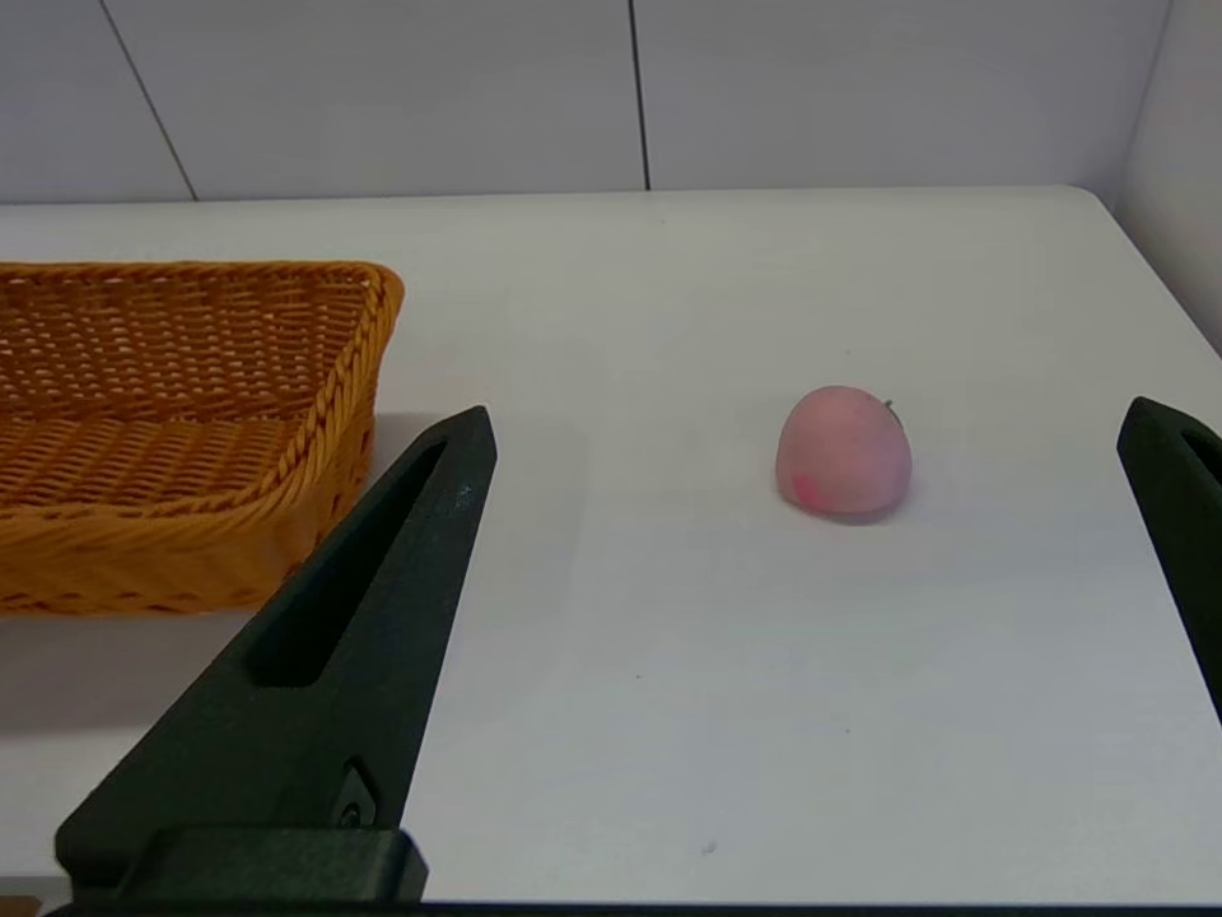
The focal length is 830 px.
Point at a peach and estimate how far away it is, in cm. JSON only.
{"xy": [843, 451], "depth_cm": 37.8}
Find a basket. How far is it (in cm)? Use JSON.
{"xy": [131, 420], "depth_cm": 47.5}
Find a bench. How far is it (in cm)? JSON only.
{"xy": [703, 713], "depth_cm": 32.4}
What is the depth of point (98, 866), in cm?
6.1
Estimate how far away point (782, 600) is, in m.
0.365
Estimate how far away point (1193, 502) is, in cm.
10.3
